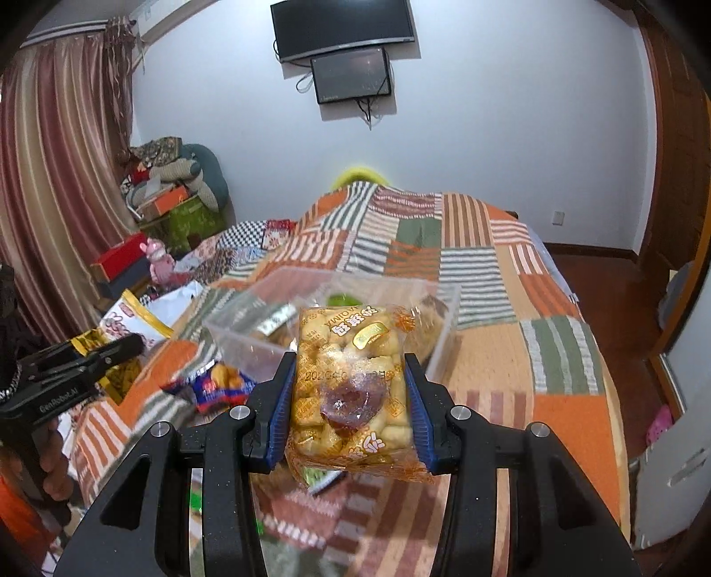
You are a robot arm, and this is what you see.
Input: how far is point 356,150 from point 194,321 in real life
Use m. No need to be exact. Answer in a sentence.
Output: The estimated distance from point 356,150 to point 194,321 is 1.3 metres.
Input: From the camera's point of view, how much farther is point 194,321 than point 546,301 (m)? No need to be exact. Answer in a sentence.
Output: Depth-wise, point 194,321 exceeds point 546,301 by 0.1 metres.
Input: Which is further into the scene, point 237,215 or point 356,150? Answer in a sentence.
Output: Between point 237,215 and point 356,150, the more distant from the lens is point 237,215.
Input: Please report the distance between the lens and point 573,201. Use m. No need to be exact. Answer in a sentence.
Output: Point 573,201 has a depth from the camera of 1.2 metres.
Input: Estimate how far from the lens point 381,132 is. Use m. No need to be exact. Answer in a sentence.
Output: Seen from the camera, point 381,132 lies at a depth of 1.3 metres.
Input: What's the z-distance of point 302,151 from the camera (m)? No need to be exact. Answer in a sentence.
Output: The z-distance from the camera to point 302,151 is 1.4 metres.
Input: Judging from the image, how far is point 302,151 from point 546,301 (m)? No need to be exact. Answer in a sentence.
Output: Between point 302,151 and point 546,301, the distance is 1.5 metres.
